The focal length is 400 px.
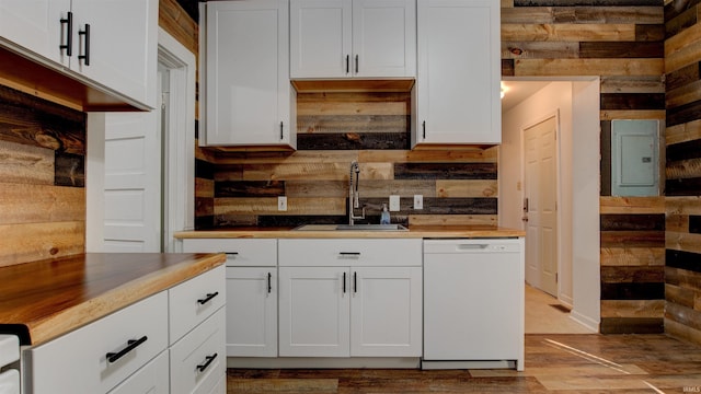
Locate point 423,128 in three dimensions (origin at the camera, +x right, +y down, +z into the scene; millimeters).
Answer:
(507, -477, 2781)

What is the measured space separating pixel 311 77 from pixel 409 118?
0.83 m

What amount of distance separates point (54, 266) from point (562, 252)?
4.37 m

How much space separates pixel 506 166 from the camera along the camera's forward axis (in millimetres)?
5906

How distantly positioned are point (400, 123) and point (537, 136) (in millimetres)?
2649

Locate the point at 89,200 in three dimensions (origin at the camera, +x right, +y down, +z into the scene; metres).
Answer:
(-1.10, 0.02, 1.68)

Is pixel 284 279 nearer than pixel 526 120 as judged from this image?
Yes

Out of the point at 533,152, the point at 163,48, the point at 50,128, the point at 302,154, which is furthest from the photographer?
the point at 533,152

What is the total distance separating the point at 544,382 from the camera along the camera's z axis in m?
2.37

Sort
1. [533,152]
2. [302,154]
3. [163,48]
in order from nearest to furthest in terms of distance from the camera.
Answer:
[163,48] → [302,154] → [533,152]

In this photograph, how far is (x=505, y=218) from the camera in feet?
19.6

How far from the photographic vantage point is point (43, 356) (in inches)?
28.3

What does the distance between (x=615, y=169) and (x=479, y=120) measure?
1.36m

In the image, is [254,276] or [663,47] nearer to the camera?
[254,276]

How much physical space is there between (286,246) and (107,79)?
145 cm

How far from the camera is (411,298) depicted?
2484 millimetres

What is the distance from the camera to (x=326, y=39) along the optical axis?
9.08 feet

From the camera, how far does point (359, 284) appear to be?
2.48 meters

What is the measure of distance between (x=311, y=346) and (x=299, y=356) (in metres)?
0.10

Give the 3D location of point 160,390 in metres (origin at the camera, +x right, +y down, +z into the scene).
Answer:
(-0.54, 0.55, 1.14)

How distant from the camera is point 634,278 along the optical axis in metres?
3.21

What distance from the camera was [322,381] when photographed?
2.41 meters

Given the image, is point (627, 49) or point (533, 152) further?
point (533, 152)
